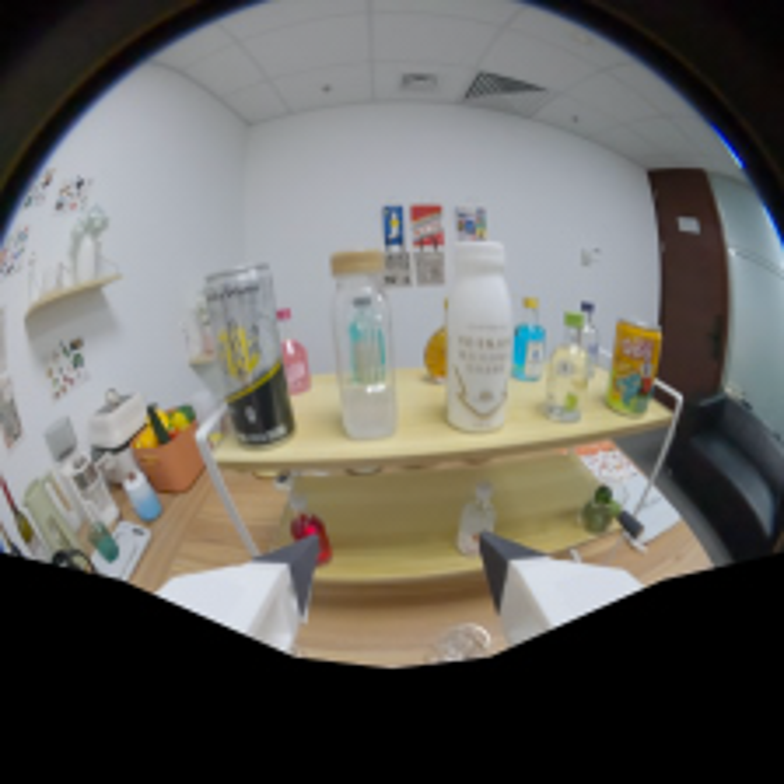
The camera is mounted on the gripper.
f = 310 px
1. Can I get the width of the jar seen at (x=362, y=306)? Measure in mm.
approx. 38 millimeters
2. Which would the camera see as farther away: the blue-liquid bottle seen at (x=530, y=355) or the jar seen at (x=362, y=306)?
the blue-liquid bottle
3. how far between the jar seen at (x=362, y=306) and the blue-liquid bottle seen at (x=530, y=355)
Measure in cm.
approx. 21.6 centimeters
